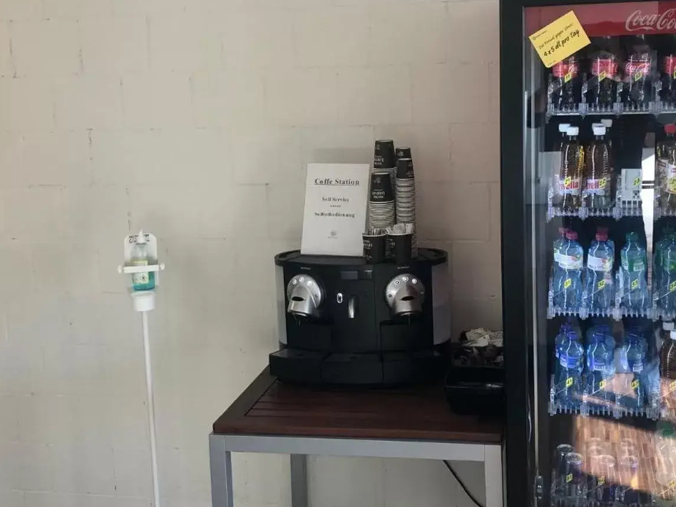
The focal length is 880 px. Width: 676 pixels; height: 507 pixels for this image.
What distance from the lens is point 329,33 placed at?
300cm

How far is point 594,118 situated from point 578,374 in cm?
70

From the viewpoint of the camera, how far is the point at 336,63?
3004mm

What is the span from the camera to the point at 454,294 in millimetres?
3028

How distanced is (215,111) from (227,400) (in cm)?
106

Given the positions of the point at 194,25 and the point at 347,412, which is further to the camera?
the point at 194,25

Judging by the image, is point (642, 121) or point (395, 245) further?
point (395, 245)

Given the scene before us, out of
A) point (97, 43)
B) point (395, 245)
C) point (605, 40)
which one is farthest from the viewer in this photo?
point (97, 43)

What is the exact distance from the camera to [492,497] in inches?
89.9

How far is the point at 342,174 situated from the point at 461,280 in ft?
1.82

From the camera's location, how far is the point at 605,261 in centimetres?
233

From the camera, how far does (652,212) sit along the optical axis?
2252 mm

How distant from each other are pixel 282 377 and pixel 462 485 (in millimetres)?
856

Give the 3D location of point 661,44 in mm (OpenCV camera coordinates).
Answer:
(843, -545, 2219)

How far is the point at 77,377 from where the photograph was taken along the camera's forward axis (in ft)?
11.4

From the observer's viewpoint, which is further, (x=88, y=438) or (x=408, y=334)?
(x=88, y=438)

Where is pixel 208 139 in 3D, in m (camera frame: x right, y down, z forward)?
(-0.46, -0.41, 3.16)

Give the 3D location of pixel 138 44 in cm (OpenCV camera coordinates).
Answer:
(-71, -74, 317)

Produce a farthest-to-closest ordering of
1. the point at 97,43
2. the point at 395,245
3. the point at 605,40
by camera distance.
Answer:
1. the point at 97,43
2. the point at 395,245
3. the point at 605,40

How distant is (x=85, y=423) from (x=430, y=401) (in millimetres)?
1574

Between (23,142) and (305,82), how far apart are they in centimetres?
110

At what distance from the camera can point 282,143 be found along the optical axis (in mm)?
3097

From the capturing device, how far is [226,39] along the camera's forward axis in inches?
122
